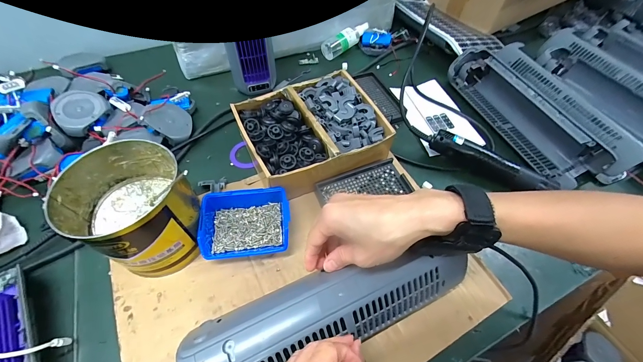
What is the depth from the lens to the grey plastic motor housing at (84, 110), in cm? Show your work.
Edges: (62, 130), (99, 94)
Physical size parallel to the image plane ≈ 8.7 cm
Apparent size = √((99 - 62)² + (130 - 94)²) = 52 px
Focal length ≈ 280 px
Distance from the camera = focal length × physical size / apparent size = 280 × 8.7 / 52 = 46.8 cm
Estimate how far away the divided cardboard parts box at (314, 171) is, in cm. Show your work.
Edges: (250, 157), (378, 108)
Physical size parallel to the image plane ≈ 22.0 cm
Apparent size = √((378 - 250)² + (157 - 108)²) = 137 px
Distance from the camera = focal length × physical size / apparent size = 280 × 22.0 / 137 = 45.0 cm
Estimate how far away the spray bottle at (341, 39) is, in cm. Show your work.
Edges: (322, 54), (368, 24)
Physical size parallel to the image plane ≈ 12.7 cm
Apparent size = √((368 - 322)² + (54 - 24)²) = 55 px
Distance from the camera = focal length × physical size / apparent size = 280 × 12.7 / 55 = 64.7 cm
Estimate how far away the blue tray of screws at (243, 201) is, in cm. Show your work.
Edges: (199, 221), (290, 221)
Physical size parallel to the image plane ≈ 12.1 cm
Apparent size = 290 - 199 = 91 px
Distance from the camera = focal length × physical size / apparent size = 280 × 12.1 / 91 = 37.2 cm
